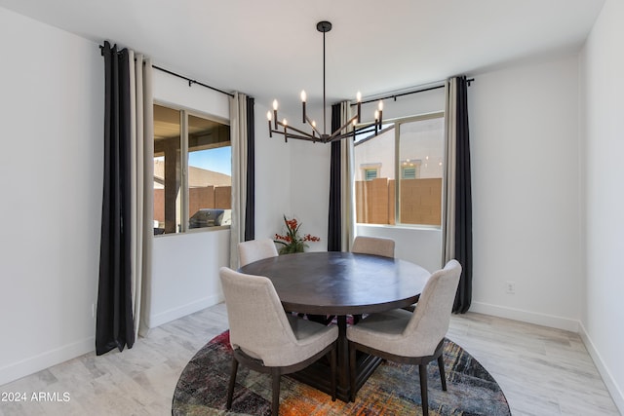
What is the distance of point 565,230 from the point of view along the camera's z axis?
2.95 m

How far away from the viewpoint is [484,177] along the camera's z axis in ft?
10.9

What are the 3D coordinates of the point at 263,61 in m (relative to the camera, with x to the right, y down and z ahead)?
(-0.49, -1.47, 2.99)

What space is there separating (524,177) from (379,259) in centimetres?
184

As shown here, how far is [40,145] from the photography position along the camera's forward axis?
2.31 m

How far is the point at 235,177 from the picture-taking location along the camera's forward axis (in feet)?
12.3

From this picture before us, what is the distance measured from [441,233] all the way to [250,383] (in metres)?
2.62

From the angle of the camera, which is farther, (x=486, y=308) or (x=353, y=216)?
(x=353, y=216)

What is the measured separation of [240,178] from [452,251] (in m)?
2.66

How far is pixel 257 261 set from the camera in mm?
2643

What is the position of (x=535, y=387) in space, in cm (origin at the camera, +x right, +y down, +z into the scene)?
(154, 123, 204)

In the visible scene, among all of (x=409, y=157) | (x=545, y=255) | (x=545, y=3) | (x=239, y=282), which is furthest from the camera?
(x=409, y=157)

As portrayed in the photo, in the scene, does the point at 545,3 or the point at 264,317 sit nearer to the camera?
the point at 264,317

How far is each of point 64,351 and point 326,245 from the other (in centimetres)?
311

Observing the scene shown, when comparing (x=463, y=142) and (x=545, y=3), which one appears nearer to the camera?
(x=545, y=3)

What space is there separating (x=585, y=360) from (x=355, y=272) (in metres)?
1.99

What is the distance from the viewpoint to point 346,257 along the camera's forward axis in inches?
110

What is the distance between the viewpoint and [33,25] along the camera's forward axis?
89.4 inches

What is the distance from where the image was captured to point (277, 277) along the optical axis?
84.0 inches

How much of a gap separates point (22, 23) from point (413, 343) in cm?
352

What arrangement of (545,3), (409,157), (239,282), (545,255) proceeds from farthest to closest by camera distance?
(409,157), (545,255), (545,3), (239,282)

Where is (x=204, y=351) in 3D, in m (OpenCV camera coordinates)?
(-0.92, 1.22, 2.54)

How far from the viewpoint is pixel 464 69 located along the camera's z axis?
3.17m
